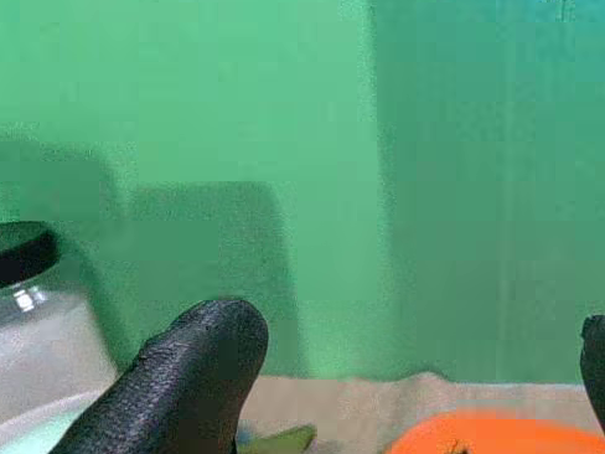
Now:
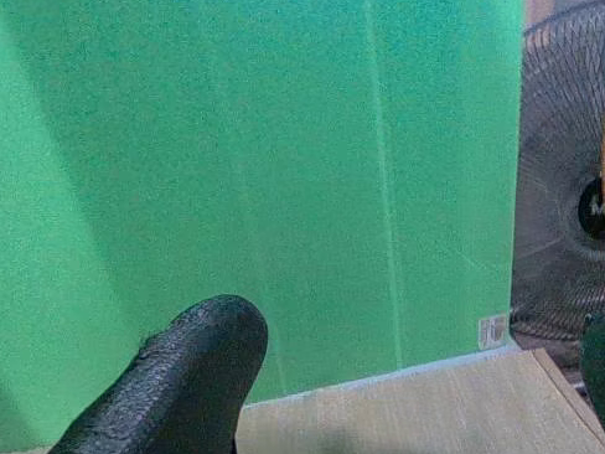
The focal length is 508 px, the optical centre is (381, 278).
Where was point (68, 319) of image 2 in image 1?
[353, 282]
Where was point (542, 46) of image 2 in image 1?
out of view
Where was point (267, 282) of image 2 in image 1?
[508, 278]
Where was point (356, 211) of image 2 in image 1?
[599, 229]
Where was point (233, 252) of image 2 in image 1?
[487, 249]
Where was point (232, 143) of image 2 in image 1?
[506, 161]
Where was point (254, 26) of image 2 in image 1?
[546, 70]
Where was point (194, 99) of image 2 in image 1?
[484, 125]
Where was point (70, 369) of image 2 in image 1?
[344, 320]
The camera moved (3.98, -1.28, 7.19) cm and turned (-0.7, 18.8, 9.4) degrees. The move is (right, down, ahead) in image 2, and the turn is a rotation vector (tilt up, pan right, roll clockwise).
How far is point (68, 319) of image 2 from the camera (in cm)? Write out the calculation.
Same point in image 1: (353, 282)
Lens distortion: small
Without the rotation = (353, 282) rotated by (0.7, -18.8, -9.4) degrees = (178, 295)
Shift in x = 178 - 68 = 110 px
Pixels from centre = 178 - 381 = -203 px
Depth = (focal length * move right - pixels from centre * move ahead) / shift = (508 * 3.98 - (-203) * 7.19) / 110 = (2021.84 - (-1459.57)) / 110 = 3481.41 / 110 = 31.6 cm
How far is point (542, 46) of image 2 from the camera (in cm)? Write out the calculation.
Same point in image 1: out of view, so can't triangulate
Estimated depth ~ 57.0 cm
